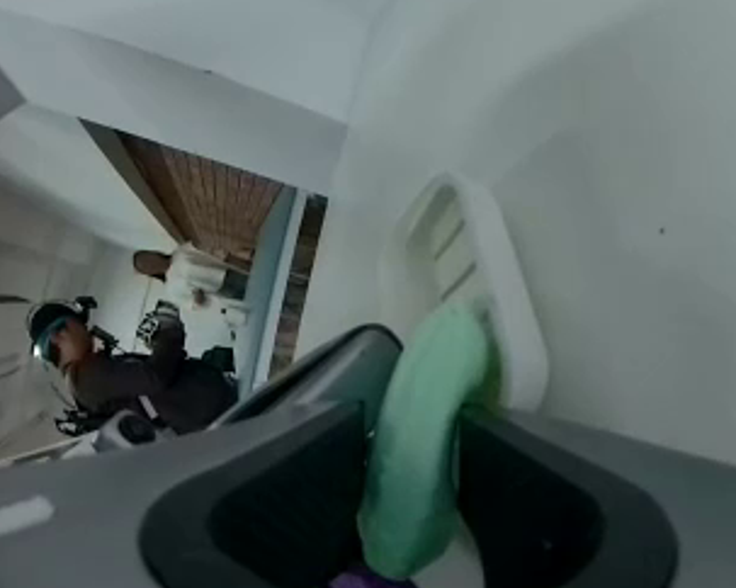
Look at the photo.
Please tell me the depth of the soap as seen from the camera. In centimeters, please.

8.4 centimetres.

